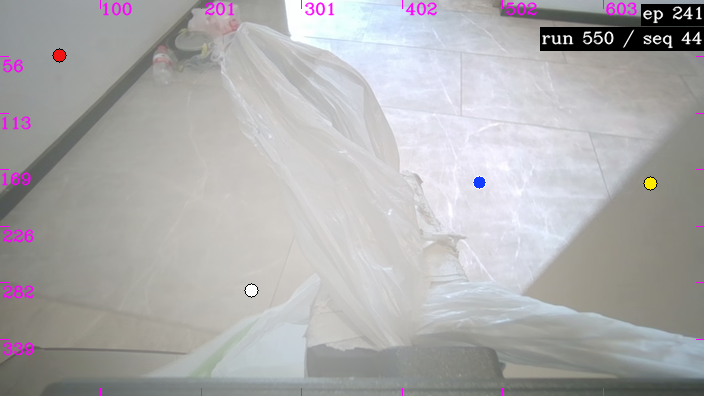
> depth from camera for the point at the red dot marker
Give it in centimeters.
Approx. 101.6 centimetres
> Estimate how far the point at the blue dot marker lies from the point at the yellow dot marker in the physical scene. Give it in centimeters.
Approx. 82.4 centimetres
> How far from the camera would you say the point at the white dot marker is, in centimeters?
Approx. 80.1 centimetres
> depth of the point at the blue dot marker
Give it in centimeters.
Approx. 100.4 centimetres
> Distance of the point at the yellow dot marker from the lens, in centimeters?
Approx. 20.3 centimetres
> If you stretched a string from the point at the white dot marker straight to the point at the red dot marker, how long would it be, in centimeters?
Approx. 90.1 centimetres
